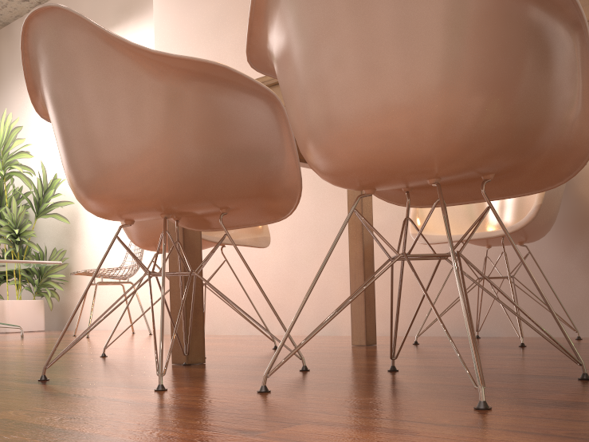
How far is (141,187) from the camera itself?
65.0 inches

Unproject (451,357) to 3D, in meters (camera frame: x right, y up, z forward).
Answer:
(0.49, -0.42, 2.16)

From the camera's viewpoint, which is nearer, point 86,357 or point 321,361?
point 321,361

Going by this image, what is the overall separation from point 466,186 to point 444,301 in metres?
1.98

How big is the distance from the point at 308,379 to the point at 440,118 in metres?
0.70

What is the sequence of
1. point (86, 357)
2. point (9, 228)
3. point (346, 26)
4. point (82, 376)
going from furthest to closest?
point (9, 228)
point (86, 357)
point (82, 376)
point (346, 26)

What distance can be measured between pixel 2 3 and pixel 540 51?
749 cm

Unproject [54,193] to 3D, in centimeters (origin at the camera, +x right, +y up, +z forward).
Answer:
(-234, 26, 699)

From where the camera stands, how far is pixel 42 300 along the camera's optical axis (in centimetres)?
685

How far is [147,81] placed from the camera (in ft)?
5.29

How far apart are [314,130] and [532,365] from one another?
0.92 m

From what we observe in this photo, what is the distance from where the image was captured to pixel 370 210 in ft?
9.75

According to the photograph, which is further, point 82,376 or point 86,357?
point 86,357

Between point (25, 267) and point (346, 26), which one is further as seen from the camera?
point (25, 267)

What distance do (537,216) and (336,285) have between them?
1454 mm

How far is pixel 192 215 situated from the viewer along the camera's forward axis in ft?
6.20

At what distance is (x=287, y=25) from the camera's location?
138 centimetres

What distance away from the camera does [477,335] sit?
3229 mm

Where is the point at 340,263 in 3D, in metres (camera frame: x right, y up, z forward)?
(0.26, -0.24, 3.96)

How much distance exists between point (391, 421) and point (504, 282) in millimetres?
2451

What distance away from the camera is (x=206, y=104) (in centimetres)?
166

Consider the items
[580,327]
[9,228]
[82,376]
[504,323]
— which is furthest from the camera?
[9,228]

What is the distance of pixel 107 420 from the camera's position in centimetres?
109
